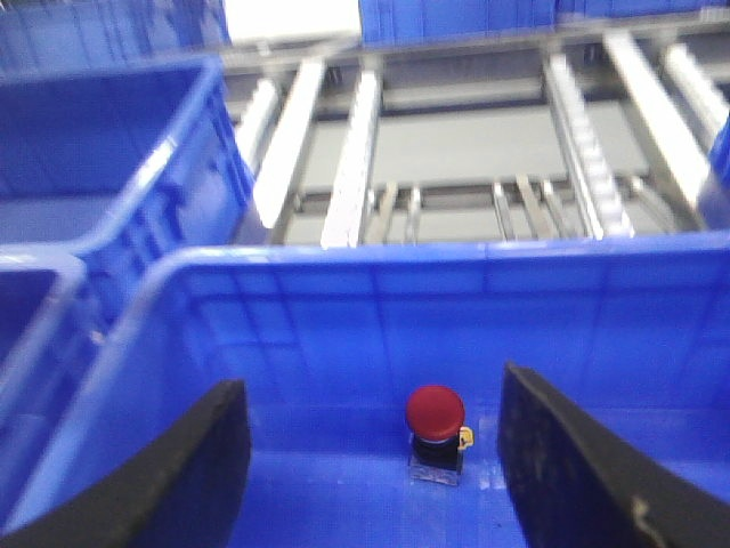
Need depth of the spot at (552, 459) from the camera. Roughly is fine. 88 millimetres
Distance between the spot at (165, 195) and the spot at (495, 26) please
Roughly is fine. 1037 millimetres
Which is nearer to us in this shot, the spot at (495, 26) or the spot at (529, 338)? the spot at (529, 338)
